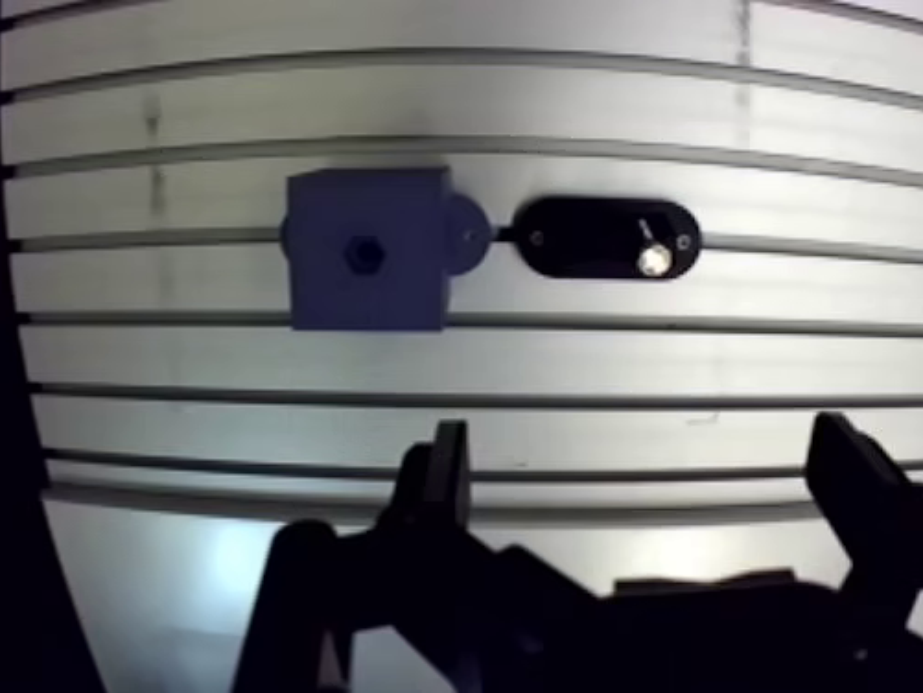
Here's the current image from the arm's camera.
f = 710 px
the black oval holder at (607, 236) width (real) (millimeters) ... 46
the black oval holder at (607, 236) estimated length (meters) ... 0.116
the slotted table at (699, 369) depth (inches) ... 16.6
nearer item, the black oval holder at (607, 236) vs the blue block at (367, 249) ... blue block
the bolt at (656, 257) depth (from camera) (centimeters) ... 34.8
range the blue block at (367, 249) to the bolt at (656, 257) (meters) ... 0.142
